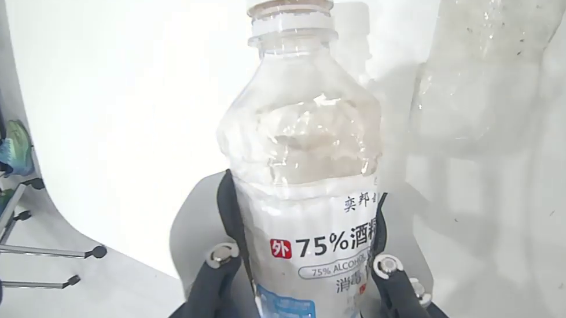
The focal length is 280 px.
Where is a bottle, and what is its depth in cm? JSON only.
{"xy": [300, 140], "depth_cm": 8.3}
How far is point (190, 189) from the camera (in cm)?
19.4
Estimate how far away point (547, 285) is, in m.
0.137
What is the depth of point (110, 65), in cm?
17.4
